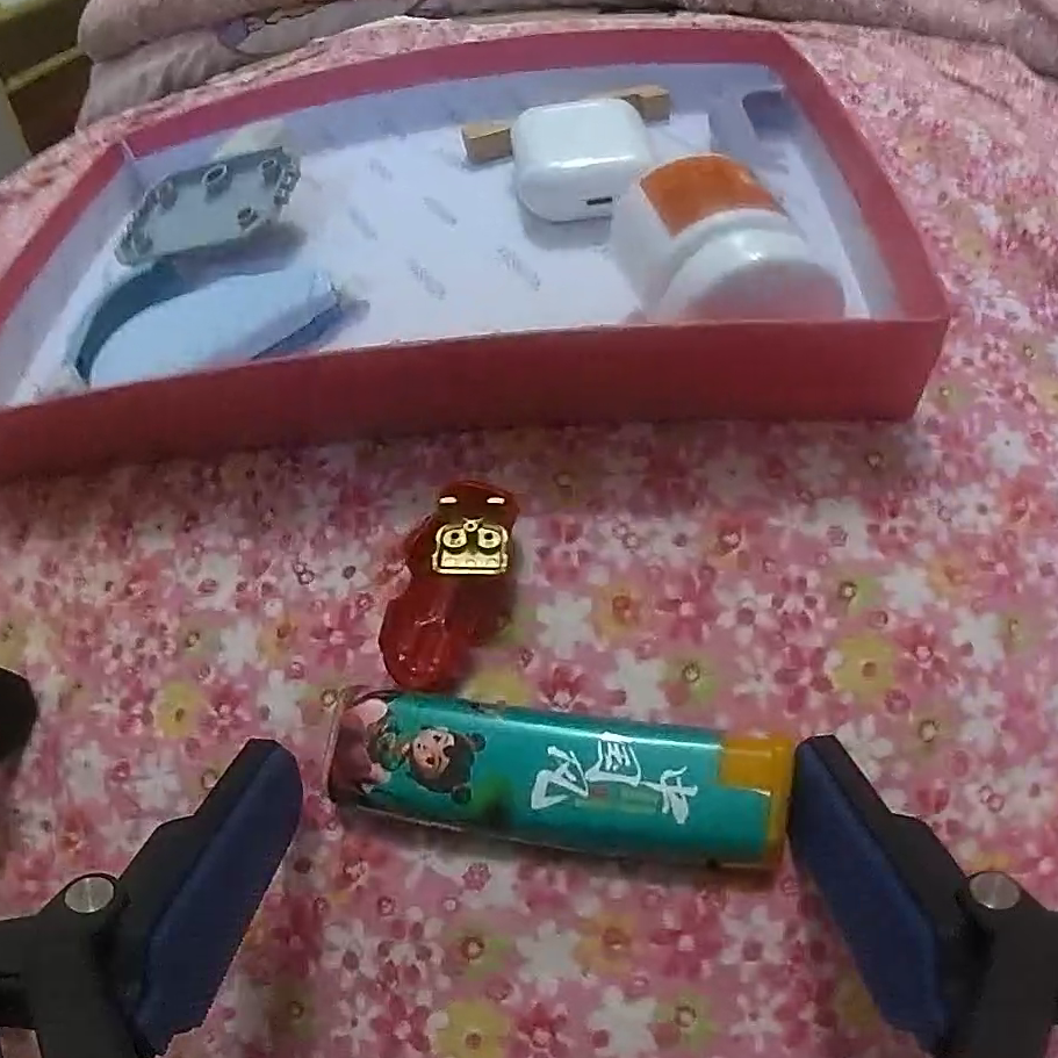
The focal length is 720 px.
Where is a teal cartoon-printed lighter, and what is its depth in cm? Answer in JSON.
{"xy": [441, 761], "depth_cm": 11.4}
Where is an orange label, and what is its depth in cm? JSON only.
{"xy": [688, 189], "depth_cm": 13.3}
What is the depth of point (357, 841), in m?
0.119
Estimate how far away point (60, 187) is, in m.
0.352
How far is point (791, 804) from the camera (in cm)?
10.7
